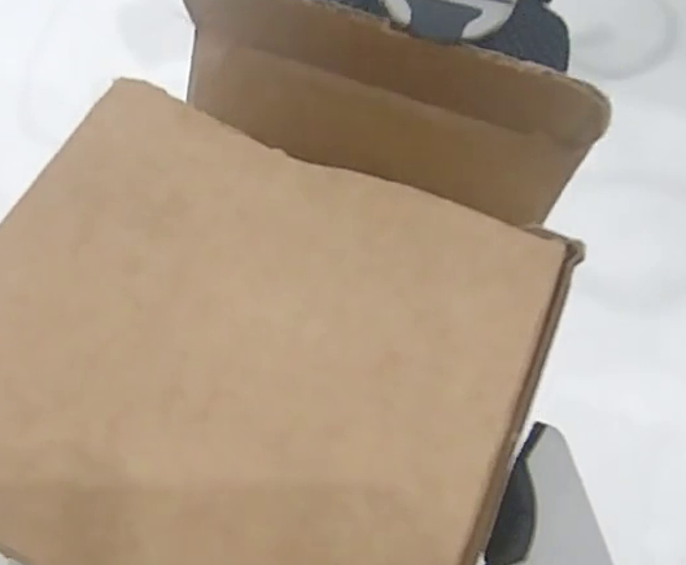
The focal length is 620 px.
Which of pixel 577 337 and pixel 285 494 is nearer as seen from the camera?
pixel 285 494

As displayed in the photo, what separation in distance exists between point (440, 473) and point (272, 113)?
0.072 m

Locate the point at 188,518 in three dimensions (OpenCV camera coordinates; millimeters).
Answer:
(-19, 30, 73)

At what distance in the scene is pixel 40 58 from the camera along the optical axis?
236mm

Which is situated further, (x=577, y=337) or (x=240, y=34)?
(x=577, y=337)

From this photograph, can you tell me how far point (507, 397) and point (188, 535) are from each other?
50 millimetres

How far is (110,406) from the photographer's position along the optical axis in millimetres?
81

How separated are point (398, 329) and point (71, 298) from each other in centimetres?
5.0

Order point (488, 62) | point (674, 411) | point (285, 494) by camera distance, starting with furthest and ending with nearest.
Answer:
point (674, 411) > point (488, 62) > point (285, 494)

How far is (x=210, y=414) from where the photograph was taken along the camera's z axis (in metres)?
0.083

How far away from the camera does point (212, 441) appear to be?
0.081 m

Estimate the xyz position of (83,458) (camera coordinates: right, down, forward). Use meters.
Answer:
(-0.034, 0.023, 0.076)

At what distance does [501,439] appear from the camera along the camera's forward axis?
90 millimetres

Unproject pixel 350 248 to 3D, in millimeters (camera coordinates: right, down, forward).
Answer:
(1, -5, 105)

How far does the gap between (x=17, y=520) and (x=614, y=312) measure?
18.9 centimetres

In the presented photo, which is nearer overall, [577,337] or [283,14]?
[283,14]

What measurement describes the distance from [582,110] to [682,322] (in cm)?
12.9

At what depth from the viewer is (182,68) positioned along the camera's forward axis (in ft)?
0.799

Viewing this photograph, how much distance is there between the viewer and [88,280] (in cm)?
9.3

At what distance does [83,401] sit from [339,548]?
40 millimetres

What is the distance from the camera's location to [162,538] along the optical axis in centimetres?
7.1

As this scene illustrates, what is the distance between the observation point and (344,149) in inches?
4.76

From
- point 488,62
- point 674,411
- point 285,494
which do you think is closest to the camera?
point 285,494
